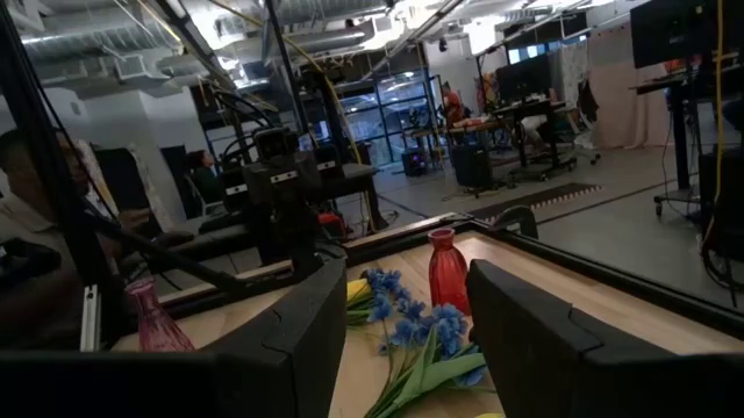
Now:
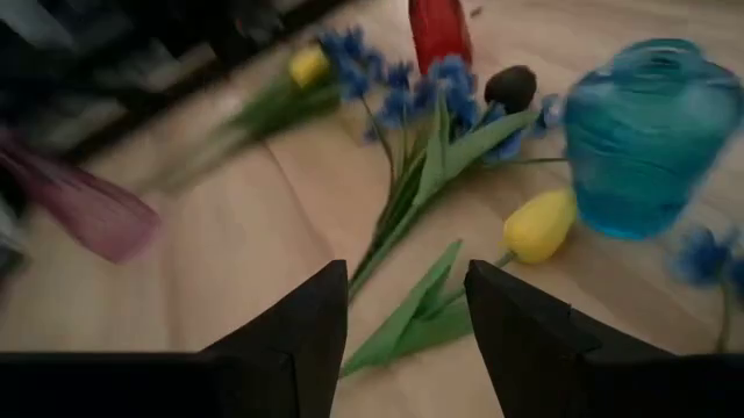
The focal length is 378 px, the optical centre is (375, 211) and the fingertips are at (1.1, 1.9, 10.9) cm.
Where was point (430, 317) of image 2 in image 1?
out of view
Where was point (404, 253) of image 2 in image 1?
out of view
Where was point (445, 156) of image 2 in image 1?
[425, 372]
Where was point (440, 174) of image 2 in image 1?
[417, 385]
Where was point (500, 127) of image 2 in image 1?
[468, 360]
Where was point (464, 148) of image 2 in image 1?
[439, 368]
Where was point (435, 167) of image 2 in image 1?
[416, 379]
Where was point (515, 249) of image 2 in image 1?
out of view
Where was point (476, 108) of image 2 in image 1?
[457, 344]
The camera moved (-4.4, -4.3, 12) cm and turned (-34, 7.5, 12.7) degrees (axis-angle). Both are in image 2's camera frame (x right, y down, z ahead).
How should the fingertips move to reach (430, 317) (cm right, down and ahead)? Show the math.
Same point in image 1: out of view, so can't triangulate
Depth ≈ 20.8 cm
Right of the camera = (x - centre x) * depth / focal length = (430 - 375) * 20.8 / 378 = 3.0 cm
Down from the camera = (y - centre y) * depth / focal length = (317 - 211) * 20.8 / 378 = 5.8 cm
From the fingertips = (right, down, depth) - fingertips = (3.0, 5.8, 20.8) - (1.1, 1.9, 10.9) = (1.9, 3.9, 9.9) cm
Between the fingers? no
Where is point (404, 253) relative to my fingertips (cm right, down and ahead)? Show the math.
Same point in image 1: out of view, so can't triangulate
Depth ≈ 25.7 cm
Right of the camera = (x - centre x) * depth / focal length = (404 - 375) * 25.7 / 378 = 2.0 cm
Down from the camera = (y - centre y) * depth / focal length = (253 - 211) * 25.7 / 378 = 2.9 cm
From the fingertips = (right, down, depth) - fingertips = (2.0, 2.9, 25.7) - (1.1, 1.9, 10.9) = (0.9, 1.0, 14.8) cm
Between the fingers? no
